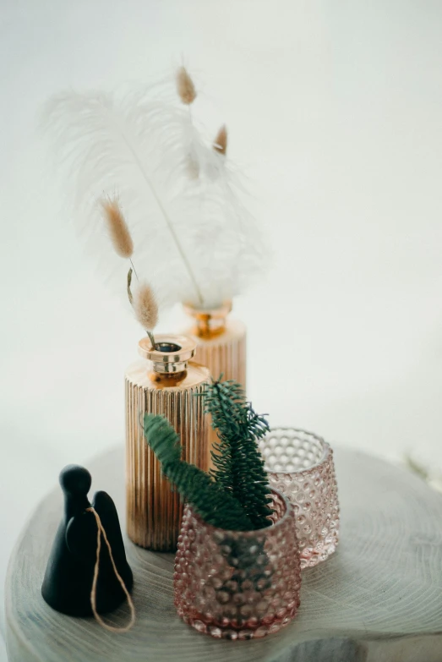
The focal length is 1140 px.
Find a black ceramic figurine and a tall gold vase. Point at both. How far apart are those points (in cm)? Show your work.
Black ceramic figurine: pixel (84, 550), depth ~ 65.3 cm
Tall gold vase: pixel (188, 421), depth ~ 70.6 cm
Difference across the image ~ 9.1 cm
Depth difference = 70.6 - 65.3 = 5.3 cm
Straight-line distance = sqrt(difference across the image**2 + depth difference**2) = sqrt(9.1**2 + 5.3**2) = 10.5 cm
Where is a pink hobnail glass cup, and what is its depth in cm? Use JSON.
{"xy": [237, 575], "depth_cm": 62.6}
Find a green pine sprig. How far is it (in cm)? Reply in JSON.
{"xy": [238, 449], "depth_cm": 66.3}
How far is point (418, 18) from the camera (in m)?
0.979
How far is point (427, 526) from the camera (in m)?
0.761
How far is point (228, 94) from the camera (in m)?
0.961
